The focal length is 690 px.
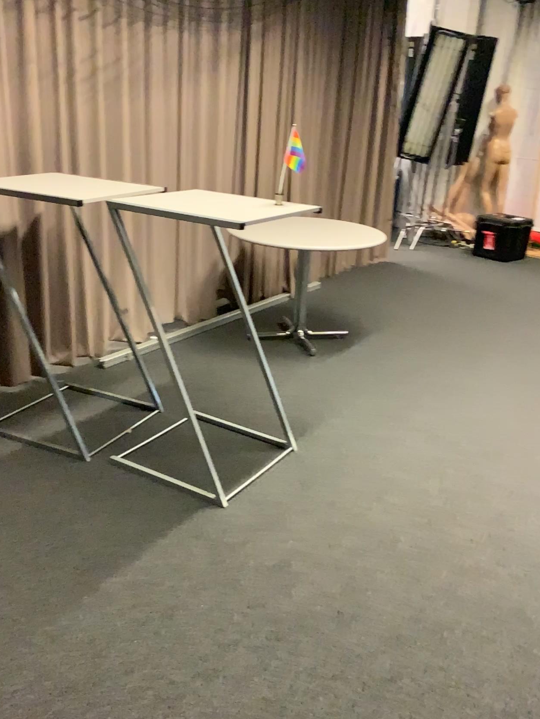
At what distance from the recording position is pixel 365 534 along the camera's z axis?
255 cm

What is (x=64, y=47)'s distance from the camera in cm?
332

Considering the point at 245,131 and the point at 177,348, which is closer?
the point at 177,348

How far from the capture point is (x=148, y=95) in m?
3.88

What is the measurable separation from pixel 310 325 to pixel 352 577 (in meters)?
2.69

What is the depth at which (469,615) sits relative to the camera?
85.5 inches

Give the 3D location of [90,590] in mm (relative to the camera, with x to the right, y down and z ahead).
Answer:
(-563, 725, 2148)

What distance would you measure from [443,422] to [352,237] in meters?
1.07

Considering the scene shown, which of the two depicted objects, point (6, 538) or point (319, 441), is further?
point (319, 441)

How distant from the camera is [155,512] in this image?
8.45ft

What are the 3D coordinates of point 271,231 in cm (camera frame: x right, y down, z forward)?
(1, -52, 279)

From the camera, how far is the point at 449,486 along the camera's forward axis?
2.92 m

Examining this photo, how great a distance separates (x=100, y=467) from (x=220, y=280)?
2271mm

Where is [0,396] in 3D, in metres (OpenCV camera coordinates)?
(-1.33, 0.18, 3.37)

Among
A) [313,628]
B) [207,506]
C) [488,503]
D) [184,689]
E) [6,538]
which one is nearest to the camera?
[184,689]

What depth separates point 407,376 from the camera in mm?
4054

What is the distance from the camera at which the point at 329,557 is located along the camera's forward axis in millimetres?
2404

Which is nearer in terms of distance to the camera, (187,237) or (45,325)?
(45,325)

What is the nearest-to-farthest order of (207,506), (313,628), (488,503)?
(313,628) < (207,506) < (488,503)

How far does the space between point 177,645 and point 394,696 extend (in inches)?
24.2

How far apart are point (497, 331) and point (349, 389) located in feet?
5.65

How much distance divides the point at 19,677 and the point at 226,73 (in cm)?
374

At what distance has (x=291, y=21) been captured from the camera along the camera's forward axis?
4772 mm
